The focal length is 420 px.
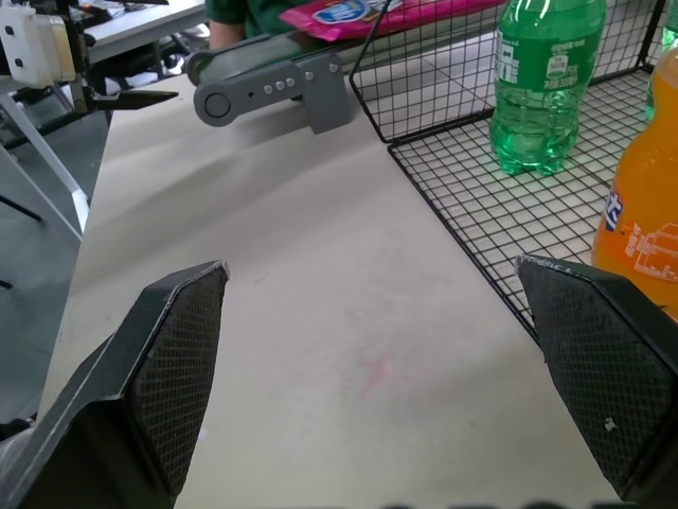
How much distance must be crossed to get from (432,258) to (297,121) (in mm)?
250

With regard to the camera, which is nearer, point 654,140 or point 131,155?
point 654,140

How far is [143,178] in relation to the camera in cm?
42.0

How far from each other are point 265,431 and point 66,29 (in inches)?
12.97

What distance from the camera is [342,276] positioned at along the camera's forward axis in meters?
0.273

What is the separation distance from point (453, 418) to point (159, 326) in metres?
0.164

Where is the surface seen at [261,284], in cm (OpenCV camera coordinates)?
(-4.8, 2.2, 28.0)

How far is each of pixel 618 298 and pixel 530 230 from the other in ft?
0.717

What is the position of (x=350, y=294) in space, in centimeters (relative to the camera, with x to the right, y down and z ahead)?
(1.1, 2.7, 26.0)

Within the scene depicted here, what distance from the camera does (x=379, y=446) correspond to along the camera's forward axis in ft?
0.621

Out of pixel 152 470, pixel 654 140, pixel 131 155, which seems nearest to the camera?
pixel 152 470

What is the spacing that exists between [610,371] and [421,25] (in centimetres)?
39.0

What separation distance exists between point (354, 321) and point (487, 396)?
3.23 inches

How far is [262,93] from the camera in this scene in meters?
0.374

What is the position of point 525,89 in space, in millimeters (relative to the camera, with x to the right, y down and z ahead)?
(126, -105, 271)

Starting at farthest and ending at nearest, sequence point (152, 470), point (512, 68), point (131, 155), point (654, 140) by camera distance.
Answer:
point (131, 155)
point (512, 68)
point (654, 140)
point (152, 470)

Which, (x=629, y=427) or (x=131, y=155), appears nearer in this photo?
(x=629, y=427)

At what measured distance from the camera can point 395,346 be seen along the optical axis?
0.744 feet

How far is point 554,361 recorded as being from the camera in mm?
87

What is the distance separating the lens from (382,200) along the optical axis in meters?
0.322

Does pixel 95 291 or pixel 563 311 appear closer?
pixel 563 311

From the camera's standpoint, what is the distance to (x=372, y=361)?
223 mm

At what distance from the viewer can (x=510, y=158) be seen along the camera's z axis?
31.1 centimetres
